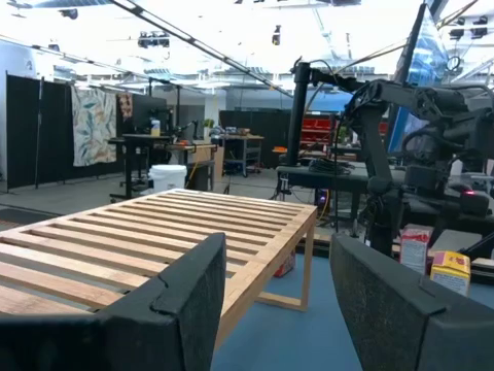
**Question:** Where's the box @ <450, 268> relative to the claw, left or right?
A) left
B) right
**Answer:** B) right

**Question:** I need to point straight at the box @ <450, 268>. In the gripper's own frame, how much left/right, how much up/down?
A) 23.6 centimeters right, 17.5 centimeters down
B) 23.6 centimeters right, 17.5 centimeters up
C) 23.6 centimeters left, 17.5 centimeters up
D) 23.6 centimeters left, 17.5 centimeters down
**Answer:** A) 23.6 centimeters right, 17.5 centimeters down

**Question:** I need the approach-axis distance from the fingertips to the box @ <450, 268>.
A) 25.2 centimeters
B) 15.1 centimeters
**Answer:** A) 25.2 centimeters

